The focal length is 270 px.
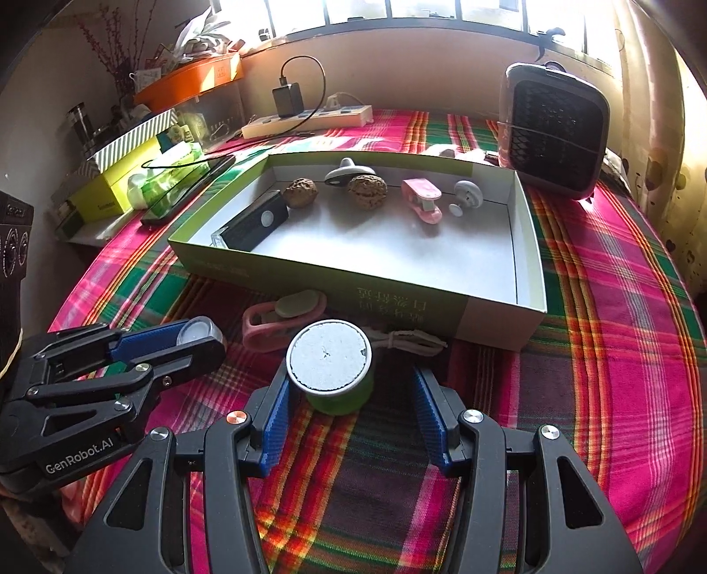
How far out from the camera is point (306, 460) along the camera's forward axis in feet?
0.34

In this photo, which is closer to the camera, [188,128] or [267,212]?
[267,212]

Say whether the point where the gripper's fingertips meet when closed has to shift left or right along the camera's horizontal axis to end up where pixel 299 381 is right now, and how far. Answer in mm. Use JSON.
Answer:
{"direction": "left", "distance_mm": 20}

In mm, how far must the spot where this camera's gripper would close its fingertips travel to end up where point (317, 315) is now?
32

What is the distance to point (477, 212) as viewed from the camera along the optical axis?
196 mm

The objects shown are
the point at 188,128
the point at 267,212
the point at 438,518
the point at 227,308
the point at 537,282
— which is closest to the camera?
the point at 438,518

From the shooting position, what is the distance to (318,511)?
8.9 centimetres

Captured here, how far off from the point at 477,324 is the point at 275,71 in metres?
0.69

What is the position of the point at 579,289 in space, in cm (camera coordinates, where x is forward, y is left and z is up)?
(13.9, -15.7, 0.5)

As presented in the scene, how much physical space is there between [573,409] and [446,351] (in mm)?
80

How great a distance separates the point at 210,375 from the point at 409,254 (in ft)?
0.48

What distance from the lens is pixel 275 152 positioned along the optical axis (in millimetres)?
351

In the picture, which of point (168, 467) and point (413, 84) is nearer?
point (168, 467)

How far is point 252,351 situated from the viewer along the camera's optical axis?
139 mm

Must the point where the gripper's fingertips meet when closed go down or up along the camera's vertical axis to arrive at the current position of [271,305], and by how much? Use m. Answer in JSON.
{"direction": "up", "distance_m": 0.032}

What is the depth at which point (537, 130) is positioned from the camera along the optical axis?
0.571 feet

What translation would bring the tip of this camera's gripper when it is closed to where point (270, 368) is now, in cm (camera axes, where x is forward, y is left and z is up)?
(0.8, 4.4, -0.2)

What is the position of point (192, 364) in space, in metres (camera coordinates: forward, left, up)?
(0.112, 0.076, -0.033)

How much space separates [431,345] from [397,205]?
12.9cm

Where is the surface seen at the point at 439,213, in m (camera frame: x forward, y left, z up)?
(0.186, -0.064, 0.060)

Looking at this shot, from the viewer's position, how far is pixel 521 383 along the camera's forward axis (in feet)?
0.37

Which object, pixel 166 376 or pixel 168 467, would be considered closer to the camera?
pixel 168 467

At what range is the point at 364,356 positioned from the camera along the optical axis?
0.329 ft

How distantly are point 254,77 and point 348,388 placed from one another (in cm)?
73.2

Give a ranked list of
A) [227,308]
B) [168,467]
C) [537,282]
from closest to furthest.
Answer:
[168,467], [537,282], [227,308]

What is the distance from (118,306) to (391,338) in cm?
25.1

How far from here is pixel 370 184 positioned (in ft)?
0.62
